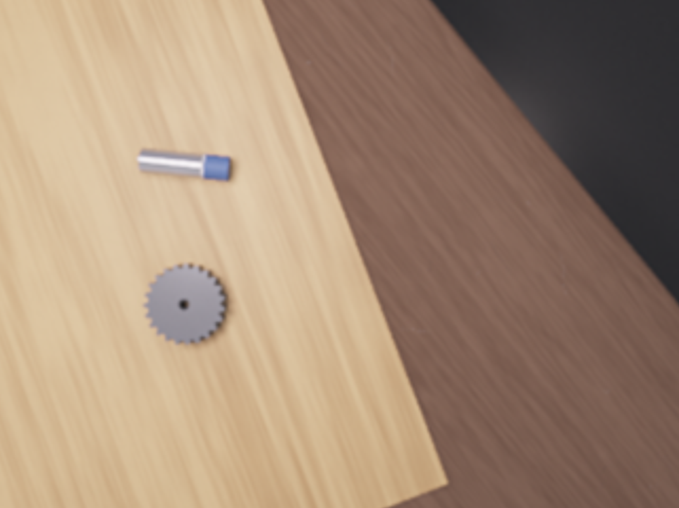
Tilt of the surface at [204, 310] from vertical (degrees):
89°
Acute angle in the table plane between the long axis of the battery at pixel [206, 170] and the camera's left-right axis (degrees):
6°
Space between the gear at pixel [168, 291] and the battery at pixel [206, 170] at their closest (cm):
5 centimetres
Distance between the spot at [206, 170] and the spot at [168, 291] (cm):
7 centimetres
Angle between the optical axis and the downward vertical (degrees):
2°
